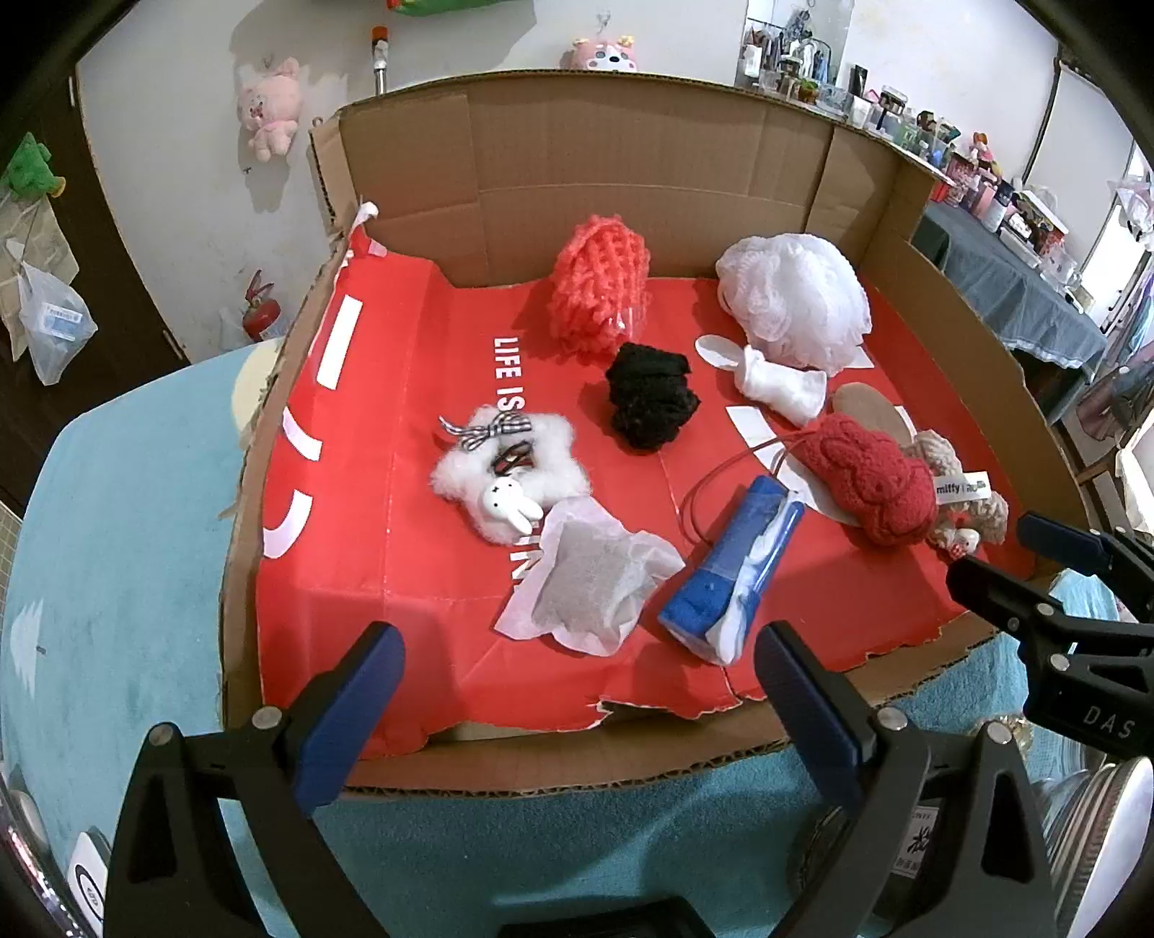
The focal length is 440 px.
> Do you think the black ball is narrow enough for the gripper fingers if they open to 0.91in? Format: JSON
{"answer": false}
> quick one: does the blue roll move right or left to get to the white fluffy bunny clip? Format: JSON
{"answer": "left"}
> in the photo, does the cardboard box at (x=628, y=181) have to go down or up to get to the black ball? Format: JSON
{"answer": "down"}
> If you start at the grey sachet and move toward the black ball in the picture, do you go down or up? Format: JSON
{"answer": "up"}
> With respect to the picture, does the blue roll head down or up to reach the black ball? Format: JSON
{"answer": "up"}
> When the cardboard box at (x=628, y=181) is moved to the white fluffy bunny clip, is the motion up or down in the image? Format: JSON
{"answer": "down"}
